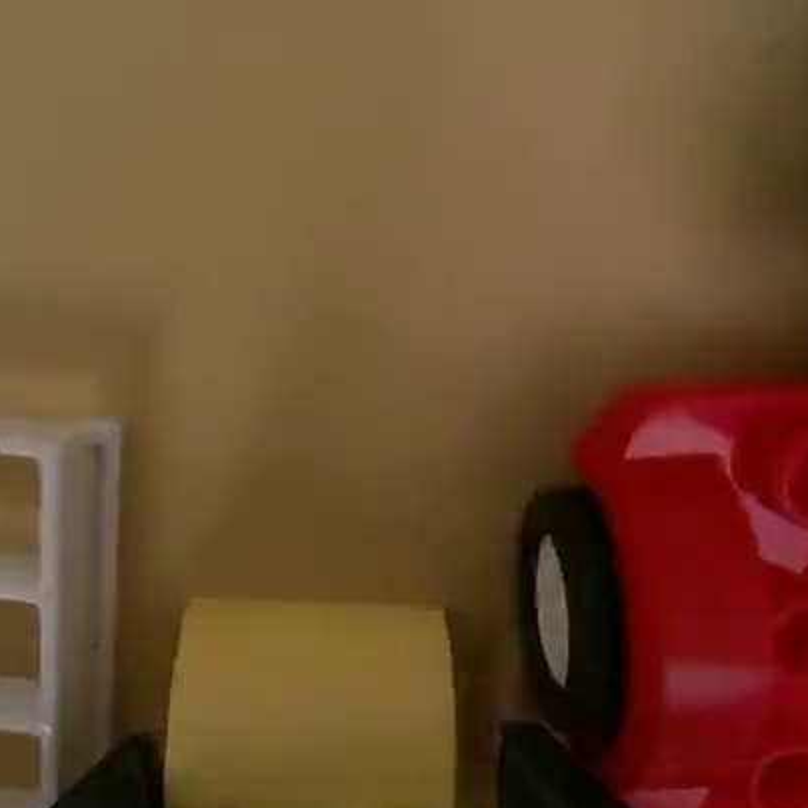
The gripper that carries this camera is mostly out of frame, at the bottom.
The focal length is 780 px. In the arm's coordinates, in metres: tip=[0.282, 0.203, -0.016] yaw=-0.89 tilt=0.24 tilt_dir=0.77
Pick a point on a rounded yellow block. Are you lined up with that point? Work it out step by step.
Rounded yellow block: pixel (309, 691)
Going straight down, the gripper lands at: (335, 770)
Error right in the image ≈ -0.002 m
Error up in the image ≈ 0.015 m
Image right, in the arm's axes = (cos(yaw), sin(yaw)) = (cos(-0.89), sin(-0.89)) = (0.629, -0.777)
Image up, in the arm's axes = (-sin(yaw), cos(yaw)) = (0.777, 0.629)
Move = error right × image right + error up × image up = -0.002 × (0.629, -0.777) + 0.015 × (0.777, 0.629) = (0.010, 0.011) m
Target = tip + move = (0.282, 0.203) + (0.010, 0.011) = (0.292, 0.214) m
Distance to move = √(0.010² + 0.011²) = 0.015 m
Lined up (within 0.02 m)? 0.015 < 0.02, so yes
